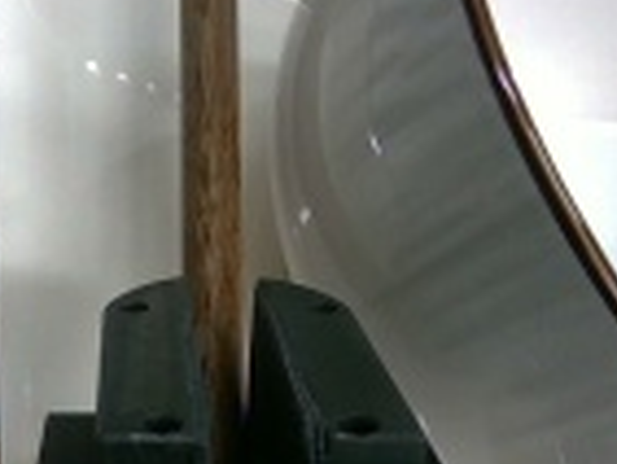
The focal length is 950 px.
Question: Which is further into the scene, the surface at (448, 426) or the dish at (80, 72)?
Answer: the dish at (80, 72)

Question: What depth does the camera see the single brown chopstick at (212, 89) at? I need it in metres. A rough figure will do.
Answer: 0.11 metres

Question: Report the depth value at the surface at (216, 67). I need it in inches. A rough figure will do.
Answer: 4 inches

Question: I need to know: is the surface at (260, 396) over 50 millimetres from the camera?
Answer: yes

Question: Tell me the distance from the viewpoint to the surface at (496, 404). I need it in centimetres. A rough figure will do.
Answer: 10 centimetres

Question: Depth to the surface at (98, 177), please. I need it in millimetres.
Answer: 141 millimetres

